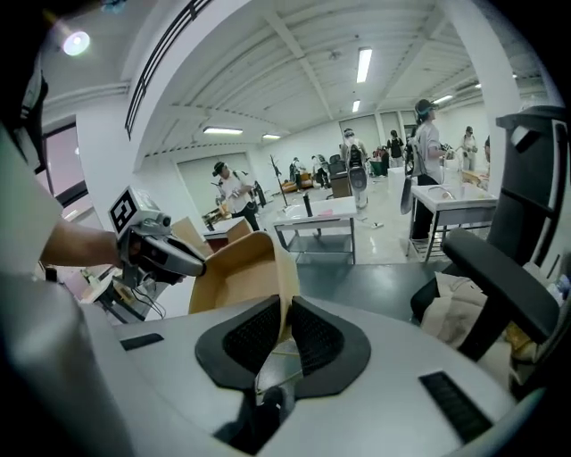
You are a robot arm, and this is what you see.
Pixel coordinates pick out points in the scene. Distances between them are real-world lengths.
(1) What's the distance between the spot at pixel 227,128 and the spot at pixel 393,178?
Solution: It comes to 411.9 cm.
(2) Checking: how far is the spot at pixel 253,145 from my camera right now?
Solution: I'd say 528.2 cm.
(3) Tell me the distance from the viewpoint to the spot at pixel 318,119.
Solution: It's roughly 429.0 cm from the lens.
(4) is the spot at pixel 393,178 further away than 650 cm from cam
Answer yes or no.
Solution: No
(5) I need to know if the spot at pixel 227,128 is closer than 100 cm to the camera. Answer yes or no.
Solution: No
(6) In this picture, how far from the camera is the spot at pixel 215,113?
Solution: That's 208.7 cm.
